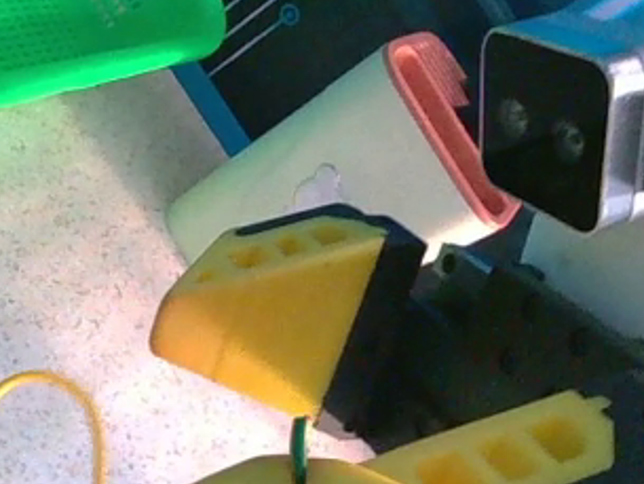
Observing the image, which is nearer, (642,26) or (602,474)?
(602,474)

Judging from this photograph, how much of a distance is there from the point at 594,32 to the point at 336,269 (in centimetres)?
8.2

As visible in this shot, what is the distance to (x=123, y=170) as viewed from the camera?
0.563 metres

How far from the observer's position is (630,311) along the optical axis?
19.2 cm

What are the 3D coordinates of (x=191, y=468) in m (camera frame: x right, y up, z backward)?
(-0.078, -0.133, -0.489)

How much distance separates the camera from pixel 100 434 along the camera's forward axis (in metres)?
0.448

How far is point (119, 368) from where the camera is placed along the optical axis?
0.481 meters

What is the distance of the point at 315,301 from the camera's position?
0.686ft

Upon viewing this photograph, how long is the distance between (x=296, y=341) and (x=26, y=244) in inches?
11.94

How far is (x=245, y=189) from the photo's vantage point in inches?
21.09

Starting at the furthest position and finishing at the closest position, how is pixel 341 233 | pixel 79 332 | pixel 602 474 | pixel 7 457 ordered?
1. pixel 79 332
2. pixel 7 457
3. pixel 341 233
4. pixel 602 474

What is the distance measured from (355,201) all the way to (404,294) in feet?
0.930

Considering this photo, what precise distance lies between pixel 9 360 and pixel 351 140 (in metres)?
0.228

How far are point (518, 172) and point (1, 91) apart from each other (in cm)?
26.0

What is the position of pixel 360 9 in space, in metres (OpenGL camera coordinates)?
(0.030, 0.188, -0.661)

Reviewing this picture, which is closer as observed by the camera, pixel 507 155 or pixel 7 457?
pixel 507 155

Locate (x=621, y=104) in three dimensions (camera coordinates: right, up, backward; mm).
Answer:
(60, 28, -167)

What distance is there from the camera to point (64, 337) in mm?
458

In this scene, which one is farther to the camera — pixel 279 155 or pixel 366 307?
pixel 279 155

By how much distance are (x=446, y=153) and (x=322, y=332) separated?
280 mm

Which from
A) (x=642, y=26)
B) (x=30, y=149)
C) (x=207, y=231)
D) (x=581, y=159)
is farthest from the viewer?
(x=642, y=26)

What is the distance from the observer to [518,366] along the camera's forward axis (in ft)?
0.655

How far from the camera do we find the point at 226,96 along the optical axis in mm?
729
